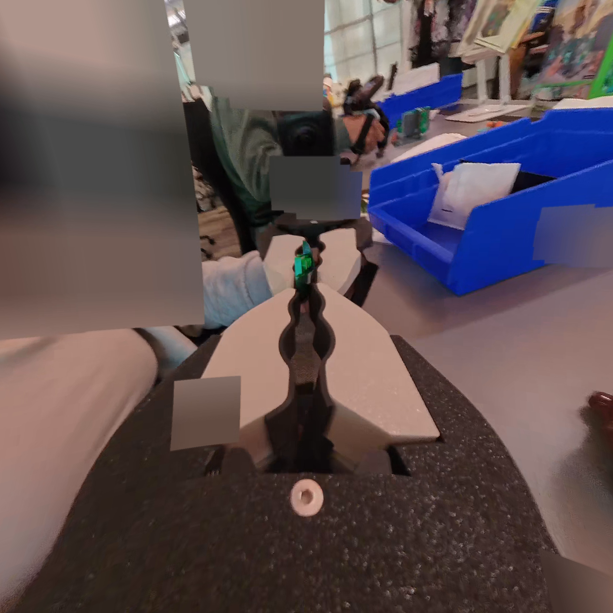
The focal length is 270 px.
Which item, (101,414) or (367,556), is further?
(101,414)

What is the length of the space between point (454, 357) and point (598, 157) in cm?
36.3

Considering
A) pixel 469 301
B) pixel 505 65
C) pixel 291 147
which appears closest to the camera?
pixel 291 147

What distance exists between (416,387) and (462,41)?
1.385m

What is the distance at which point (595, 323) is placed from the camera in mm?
226

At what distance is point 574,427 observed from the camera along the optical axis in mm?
172

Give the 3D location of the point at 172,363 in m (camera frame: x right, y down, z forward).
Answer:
(-0.178, 0.076, 0.358)

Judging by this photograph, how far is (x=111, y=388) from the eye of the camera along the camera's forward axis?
0.250m

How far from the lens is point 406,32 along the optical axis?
4695 millimetres

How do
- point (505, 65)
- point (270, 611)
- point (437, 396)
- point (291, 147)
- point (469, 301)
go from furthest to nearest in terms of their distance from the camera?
point (505, 65) → point (469, 301) → point (291, 147) → point (437, 396) → point (270, 611)

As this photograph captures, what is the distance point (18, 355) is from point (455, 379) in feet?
1.130

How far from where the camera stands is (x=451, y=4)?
70.60 inches

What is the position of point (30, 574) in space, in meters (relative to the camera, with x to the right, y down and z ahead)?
(-0.188, 0.183, 0.182)

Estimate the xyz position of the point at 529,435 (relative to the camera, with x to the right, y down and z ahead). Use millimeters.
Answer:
(148, 85, 175)

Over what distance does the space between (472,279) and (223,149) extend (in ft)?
2.794

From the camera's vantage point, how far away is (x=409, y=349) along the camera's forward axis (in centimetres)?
8.8

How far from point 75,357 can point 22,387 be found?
4.2 cm

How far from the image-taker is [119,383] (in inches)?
10.20

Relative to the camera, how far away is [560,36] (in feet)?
2.203

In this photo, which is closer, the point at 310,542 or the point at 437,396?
the point at 310,542

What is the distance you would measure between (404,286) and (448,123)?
958 mm

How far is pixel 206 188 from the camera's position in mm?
4226
